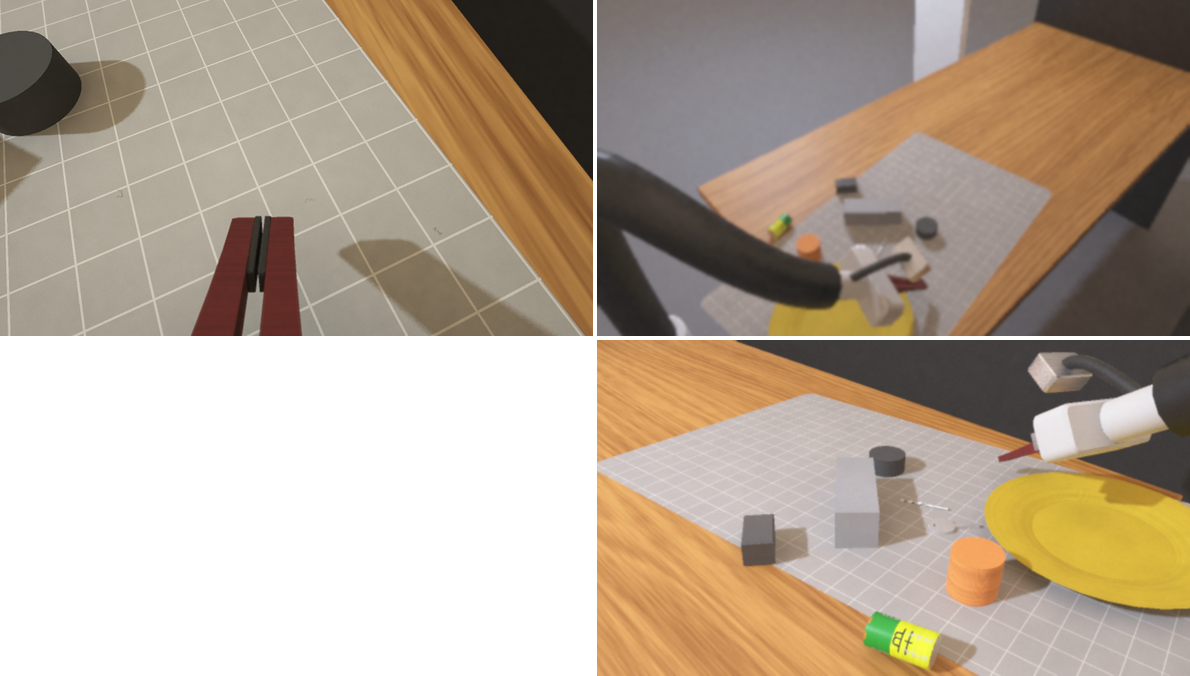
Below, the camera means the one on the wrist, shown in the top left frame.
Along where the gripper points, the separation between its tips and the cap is 2 inches.
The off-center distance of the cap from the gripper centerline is 4 inches left.
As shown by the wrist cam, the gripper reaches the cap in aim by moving up.
